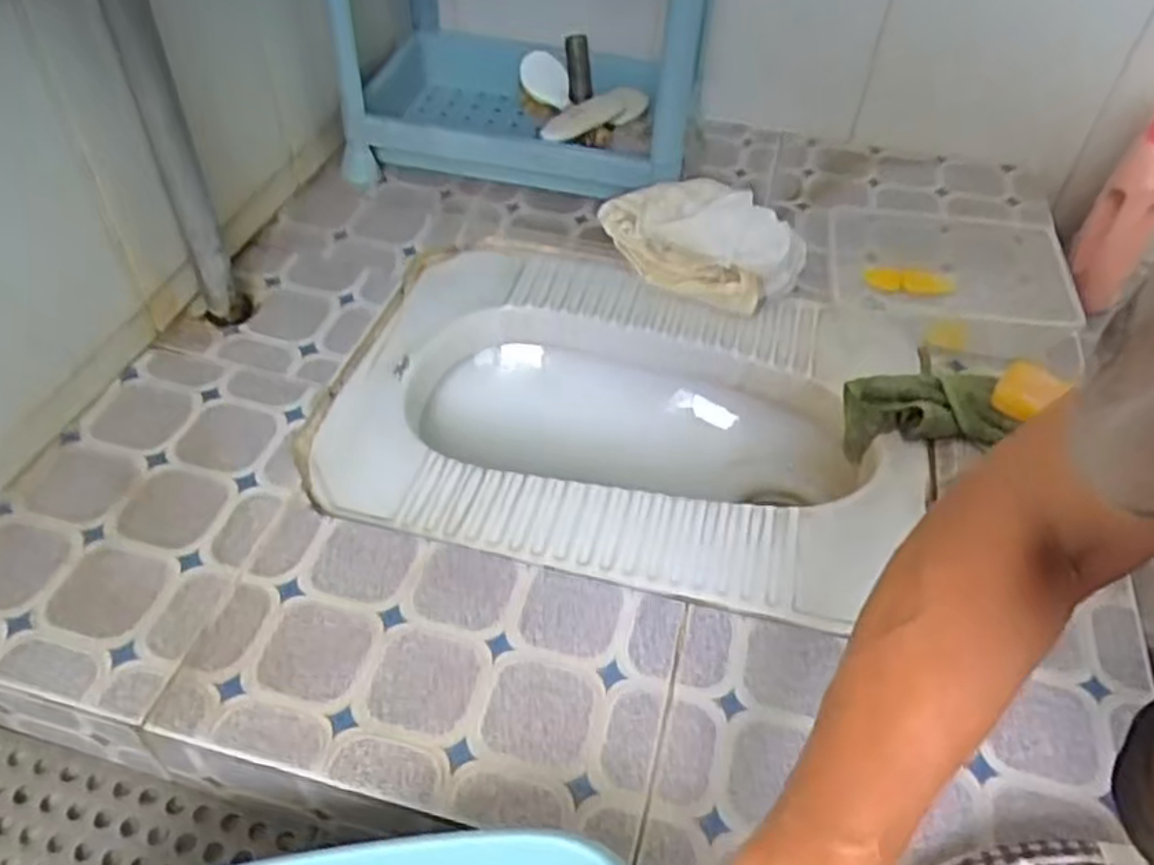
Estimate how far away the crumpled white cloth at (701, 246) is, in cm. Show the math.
Opposite edges: (602, 204), (800, 272)
Real size ≈ 20.4 cm
Apparent size = √((800 − 602)² + (272 − 204)²) = 209 px
Focal length ≈ 860 px
Distance from the camera = focal length × real size / apparent size = 860 × 20.4 / 209 = 83.9 cm
